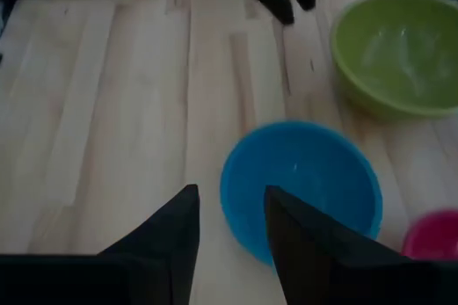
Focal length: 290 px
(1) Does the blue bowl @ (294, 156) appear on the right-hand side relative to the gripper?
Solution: Yes.
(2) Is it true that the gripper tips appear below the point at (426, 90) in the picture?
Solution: Yes.
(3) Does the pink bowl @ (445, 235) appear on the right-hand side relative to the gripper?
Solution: Yes.
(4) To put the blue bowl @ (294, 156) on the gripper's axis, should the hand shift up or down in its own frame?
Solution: down
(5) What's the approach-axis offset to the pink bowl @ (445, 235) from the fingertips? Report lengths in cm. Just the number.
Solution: 13.9
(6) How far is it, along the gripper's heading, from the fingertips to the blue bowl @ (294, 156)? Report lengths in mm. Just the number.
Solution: 209
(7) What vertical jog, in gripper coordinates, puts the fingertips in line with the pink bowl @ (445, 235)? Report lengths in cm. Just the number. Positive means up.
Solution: -12.5
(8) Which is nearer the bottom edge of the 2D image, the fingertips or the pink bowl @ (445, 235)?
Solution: The pink bowl @ (445, 235).
